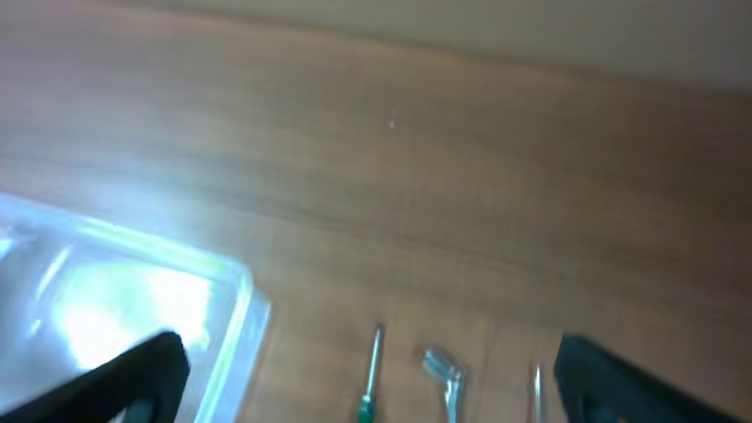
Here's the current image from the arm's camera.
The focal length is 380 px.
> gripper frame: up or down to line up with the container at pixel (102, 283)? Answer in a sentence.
Move the gripper down.
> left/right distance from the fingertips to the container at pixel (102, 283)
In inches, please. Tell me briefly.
Looks like 10.0 inches left.
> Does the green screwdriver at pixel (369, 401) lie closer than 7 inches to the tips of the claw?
No
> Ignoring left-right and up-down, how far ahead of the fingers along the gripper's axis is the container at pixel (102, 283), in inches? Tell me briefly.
8.6 inches along the approach axis.
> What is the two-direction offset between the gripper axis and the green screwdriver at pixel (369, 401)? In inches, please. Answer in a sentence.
It's 0.1 inches left and 7.8 inches down.
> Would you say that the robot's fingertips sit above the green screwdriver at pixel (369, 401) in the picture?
Yes.
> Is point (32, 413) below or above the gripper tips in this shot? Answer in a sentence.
Point (32, 413) appears below the gripper tips in the shot.
